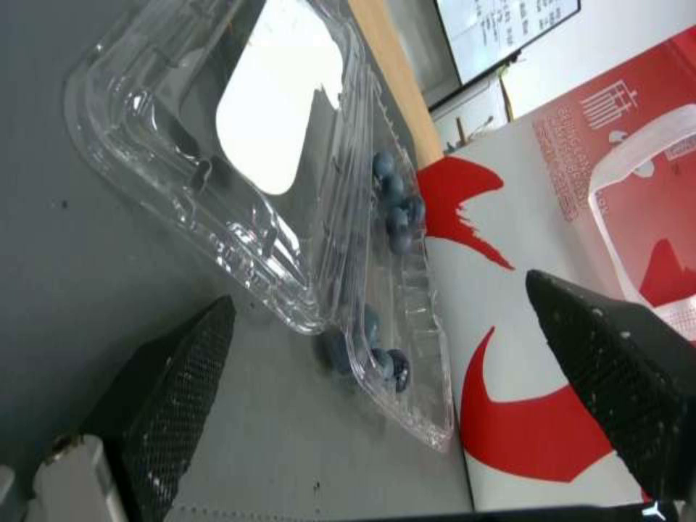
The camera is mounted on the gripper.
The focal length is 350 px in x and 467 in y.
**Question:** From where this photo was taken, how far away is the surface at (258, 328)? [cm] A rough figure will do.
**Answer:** 12 centimeters, roughly.

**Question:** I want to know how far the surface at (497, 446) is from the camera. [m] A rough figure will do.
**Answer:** Roughly 0.32 meters from the viewpoint.

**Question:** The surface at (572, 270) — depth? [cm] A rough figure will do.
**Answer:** 30 centimeters.

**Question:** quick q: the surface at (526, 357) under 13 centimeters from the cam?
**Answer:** no

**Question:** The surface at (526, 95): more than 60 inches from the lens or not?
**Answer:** yes

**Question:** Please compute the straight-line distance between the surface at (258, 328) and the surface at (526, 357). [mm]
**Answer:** They're about 278 millimeters apart.

